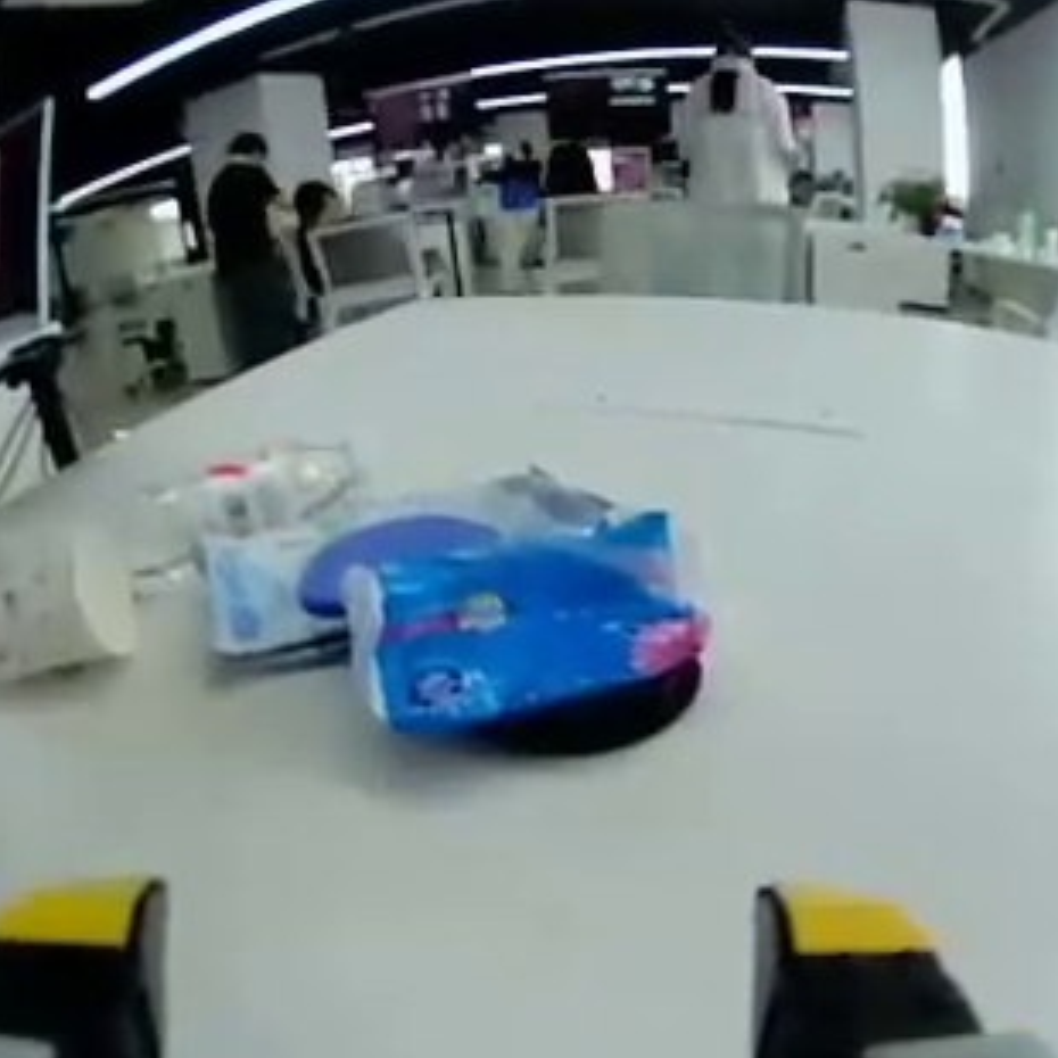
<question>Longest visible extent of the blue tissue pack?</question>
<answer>I'd put the blue tissue pack at 0.135 m.</answer>
